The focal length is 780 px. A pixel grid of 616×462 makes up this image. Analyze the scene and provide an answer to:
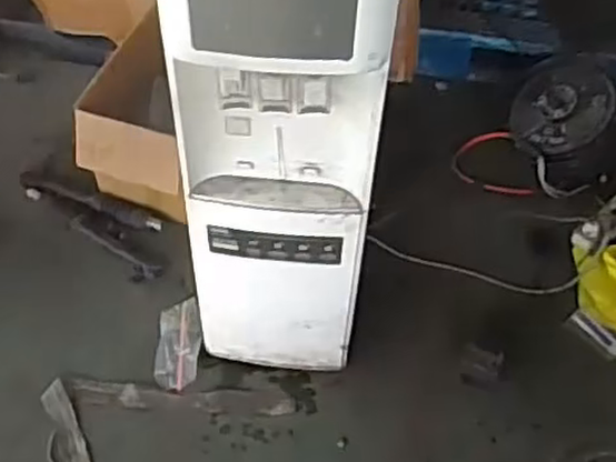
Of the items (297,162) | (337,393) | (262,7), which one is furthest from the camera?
(337,393)

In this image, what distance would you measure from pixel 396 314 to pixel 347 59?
2.688ft

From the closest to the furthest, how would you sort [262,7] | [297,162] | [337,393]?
[262,7] < [297,162] < [337,393]

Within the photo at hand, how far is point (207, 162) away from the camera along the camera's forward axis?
1.316m

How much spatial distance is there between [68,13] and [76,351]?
1.020 m

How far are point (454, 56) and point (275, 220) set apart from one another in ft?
3.780

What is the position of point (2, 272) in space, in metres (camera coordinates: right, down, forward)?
(-0.746, 0.102, 1.825)

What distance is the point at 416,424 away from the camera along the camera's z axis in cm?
162.8

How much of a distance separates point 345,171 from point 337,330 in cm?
49.3

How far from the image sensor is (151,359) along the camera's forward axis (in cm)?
174.0

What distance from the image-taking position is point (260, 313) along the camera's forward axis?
169.1 cm

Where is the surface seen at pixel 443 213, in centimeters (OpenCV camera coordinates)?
(35.7, -4.7, 214.4)

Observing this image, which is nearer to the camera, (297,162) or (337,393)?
(297,162)

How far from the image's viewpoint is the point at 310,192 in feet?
4.275

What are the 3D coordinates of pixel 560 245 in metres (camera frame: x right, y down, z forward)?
(0.574, 0.033, 1.867)

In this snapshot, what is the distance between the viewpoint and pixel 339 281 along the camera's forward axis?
1.620 metres

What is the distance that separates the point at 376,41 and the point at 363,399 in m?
0.877

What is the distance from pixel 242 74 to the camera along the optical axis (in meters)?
1.076

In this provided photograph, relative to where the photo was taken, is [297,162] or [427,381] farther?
[427,381]

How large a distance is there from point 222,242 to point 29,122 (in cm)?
134.7

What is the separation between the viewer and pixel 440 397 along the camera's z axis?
65.36 inches

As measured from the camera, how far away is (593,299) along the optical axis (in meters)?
1.793

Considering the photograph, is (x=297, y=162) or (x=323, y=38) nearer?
(x=323, y=38)
